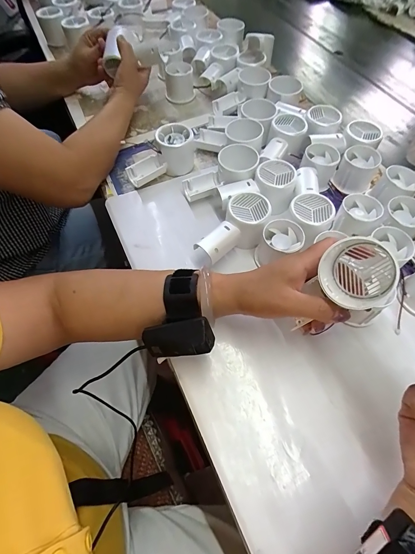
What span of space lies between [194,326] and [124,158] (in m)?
0.36

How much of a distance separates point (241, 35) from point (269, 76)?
185 millimetres

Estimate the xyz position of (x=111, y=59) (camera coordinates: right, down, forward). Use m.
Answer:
(-0.163, -0.368, 0.497)

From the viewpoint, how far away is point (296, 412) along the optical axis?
0.31m

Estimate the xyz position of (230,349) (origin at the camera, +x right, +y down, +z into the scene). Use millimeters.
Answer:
(26, 84, 336)

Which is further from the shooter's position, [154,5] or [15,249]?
[154,5]

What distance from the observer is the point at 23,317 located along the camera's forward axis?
284 mm

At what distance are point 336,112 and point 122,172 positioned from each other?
360 millimetres

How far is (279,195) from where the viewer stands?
0.41 m

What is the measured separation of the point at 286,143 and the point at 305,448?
16.40 inches

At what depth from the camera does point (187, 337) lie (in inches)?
11.05

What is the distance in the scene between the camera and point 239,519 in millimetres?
264

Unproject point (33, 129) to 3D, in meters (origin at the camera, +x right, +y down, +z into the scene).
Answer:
(-0.222, -0.188, 0.372)

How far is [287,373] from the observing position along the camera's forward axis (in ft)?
1.07

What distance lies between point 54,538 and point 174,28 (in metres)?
0.84

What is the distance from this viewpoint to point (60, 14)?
0.66 meters

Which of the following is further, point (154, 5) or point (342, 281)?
point (154, 5)

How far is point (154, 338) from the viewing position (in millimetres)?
296

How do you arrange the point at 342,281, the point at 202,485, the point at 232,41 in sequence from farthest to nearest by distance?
the point at 202,485
the point at 232,41
the point at 342,281

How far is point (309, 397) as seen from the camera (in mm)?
314

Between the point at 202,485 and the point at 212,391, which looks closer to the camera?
the point at 212,391

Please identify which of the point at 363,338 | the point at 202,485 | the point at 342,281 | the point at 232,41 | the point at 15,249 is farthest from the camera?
the point at 202,485

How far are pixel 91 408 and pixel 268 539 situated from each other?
1.032 feet
